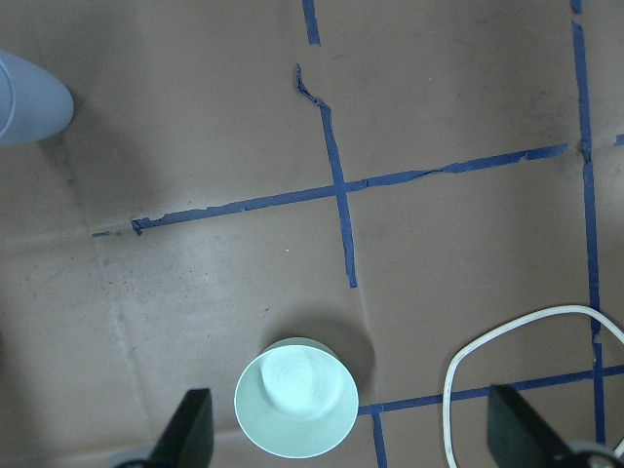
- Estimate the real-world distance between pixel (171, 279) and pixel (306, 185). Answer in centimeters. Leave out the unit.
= 16.6
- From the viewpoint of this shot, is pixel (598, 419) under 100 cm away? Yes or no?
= Yes
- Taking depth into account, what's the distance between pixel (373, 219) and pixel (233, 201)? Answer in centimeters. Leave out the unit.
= 13.7
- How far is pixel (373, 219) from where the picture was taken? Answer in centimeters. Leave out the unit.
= 43.9
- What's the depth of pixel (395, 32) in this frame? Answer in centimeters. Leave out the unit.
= 40.5
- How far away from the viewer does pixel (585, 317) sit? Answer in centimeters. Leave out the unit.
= 45.5
